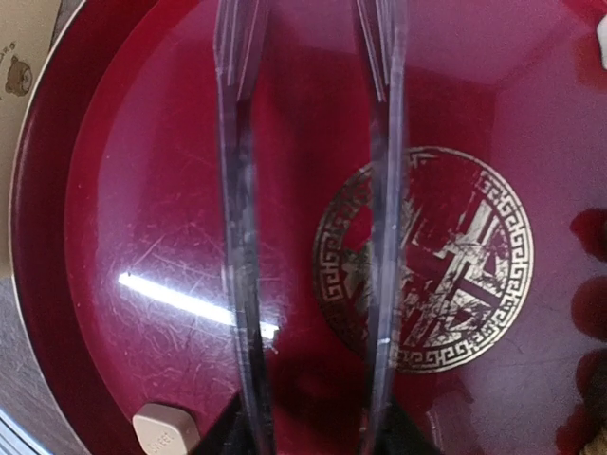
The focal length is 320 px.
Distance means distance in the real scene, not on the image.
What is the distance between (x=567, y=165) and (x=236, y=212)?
0.110m

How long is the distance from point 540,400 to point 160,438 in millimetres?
145

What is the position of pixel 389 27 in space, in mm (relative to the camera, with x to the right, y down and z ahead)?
(26, -63, 87)

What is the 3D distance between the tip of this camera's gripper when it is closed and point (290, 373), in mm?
11

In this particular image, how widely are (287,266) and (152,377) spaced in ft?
0.241

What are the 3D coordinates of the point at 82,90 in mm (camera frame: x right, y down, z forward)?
(-90, -53, 98)

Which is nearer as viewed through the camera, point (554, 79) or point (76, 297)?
point (554, 79)

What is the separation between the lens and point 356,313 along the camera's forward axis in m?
0.093

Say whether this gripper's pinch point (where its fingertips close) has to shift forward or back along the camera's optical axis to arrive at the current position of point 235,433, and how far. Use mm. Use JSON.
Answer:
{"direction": "back", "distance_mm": 28}

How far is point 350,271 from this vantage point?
0.304 feet

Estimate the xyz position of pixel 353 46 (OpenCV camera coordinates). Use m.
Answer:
(0.014, -0.055, 0.089)

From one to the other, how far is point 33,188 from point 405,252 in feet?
0.451

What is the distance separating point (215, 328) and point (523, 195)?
0.108 metres

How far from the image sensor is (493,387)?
88 mm

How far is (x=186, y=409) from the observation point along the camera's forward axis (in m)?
0.105

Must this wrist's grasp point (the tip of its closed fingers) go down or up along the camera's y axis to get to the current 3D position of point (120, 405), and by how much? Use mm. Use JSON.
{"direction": "down", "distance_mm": 25}

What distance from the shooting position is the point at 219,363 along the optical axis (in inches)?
3.98

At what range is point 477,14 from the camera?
8.2cm

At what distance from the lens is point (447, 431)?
9.1 centimetres

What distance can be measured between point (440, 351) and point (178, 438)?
0.325 ft

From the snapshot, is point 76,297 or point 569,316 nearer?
point 569,316

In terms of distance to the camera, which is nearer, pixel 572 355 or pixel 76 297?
pixel 572 355

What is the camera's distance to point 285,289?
96 millimetres

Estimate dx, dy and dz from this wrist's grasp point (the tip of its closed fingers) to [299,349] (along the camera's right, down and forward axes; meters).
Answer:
(-0.005, -0.015, 0.004)

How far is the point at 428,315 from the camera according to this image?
0.090m
